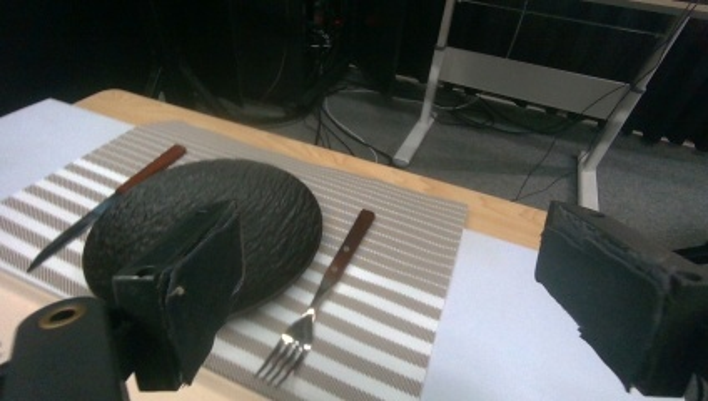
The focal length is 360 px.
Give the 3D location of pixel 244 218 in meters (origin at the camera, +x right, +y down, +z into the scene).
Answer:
(-0.111, 0.018, 0.369)

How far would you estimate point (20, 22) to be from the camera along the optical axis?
909 millimetres

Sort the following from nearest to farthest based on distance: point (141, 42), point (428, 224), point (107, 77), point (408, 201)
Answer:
point (428, 224), point (408, 201), point (107, 77), point (141, 42)

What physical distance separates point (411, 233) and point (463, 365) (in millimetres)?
140

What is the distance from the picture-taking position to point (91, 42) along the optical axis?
108.6 centimetres

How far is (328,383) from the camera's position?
0.264 m

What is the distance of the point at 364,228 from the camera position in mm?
371

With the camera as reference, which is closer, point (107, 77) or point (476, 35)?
point (107, 77)

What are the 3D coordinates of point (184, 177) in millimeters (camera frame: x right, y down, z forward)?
(-184, -24, 395)

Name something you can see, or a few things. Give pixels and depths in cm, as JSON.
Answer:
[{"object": "fork", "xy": [326, 283], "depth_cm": 32.2}, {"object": "dark round plate", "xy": [271, 216], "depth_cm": 37.0}]

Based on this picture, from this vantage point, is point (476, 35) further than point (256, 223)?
Yes

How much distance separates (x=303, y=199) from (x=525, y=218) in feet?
0.885

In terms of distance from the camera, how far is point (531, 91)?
1493mm

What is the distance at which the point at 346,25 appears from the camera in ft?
6.293

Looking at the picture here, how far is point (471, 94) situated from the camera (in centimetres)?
200.8

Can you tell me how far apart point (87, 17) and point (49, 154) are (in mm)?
889

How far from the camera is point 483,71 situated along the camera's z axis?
153.8cm

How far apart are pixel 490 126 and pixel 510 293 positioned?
1677 millimetres
